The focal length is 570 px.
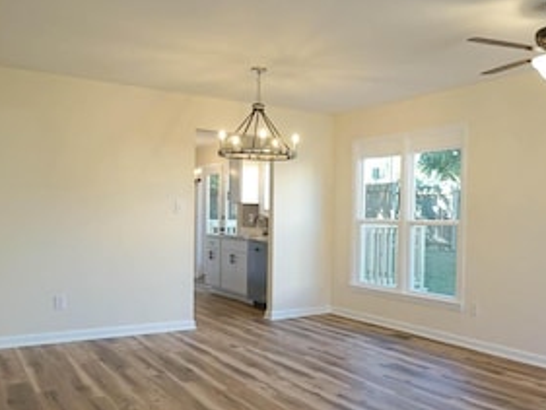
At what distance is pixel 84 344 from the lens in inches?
220

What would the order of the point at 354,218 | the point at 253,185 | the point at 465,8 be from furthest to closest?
the point at 253,185 > the point at 354,218 > the point at 465,8

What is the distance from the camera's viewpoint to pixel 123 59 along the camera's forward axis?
5.00m

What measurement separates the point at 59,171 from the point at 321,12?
3.22 metres

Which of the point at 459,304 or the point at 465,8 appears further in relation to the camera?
the point at 459,304

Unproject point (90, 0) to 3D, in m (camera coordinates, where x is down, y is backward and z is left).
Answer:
(-1.20, -3.72, 1.03)

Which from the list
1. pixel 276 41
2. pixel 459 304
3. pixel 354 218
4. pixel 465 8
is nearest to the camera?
pixel 465 8

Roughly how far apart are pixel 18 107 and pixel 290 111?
273cm

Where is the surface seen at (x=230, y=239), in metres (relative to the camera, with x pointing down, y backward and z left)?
(0.51, -8.45, 0.55)

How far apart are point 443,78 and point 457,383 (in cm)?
268

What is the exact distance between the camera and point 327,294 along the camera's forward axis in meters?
7.08

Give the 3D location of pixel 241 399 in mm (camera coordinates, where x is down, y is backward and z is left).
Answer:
(1286, -3821, 182)

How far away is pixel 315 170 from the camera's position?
7.06 meters

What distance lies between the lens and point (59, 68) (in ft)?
18.1

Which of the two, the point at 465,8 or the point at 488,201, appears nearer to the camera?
the point at 465,8

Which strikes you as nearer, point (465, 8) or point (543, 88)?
point (465, 8)

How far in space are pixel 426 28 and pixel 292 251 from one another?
3.69 meters

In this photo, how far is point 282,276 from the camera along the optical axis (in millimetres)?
6833

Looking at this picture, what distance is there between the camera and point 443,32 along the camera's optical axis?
12.4 feet

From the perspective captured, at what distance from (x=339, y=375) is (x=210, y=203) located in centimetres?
624

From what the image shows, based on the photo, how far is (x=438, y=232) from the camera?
5.60 metres

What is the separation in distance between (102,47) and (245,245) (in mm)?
3784

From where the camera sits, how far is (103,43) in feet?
15.1
